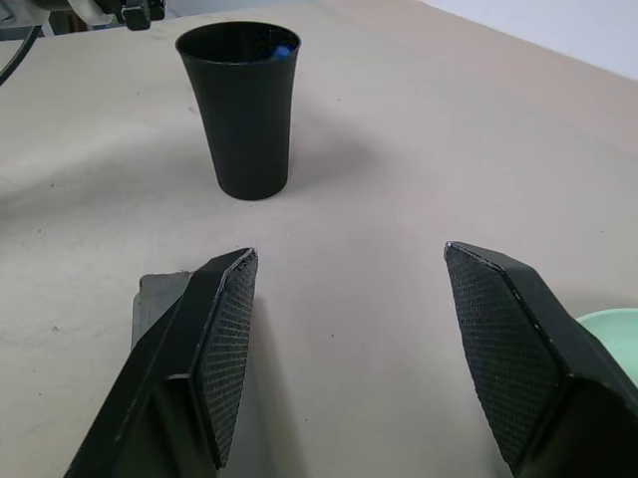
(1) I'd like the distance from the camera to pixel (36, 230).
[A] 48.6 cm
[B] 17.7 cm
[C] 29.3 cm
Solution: [C] 29.3 cm
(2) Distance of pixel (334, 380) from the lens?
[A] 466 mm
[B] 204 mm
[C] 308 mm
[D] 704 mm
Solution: [B] 204 mm
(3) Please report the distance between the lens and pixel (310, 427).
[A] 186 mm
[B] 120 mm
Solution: [A] 186 mm
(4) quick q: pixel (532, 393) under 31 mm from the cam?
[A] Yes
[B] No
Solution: [B] No
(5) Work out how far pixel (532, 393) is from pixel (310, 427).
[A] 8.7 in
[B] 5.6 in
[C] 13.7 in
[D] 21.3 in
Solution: [B] 5.6 in
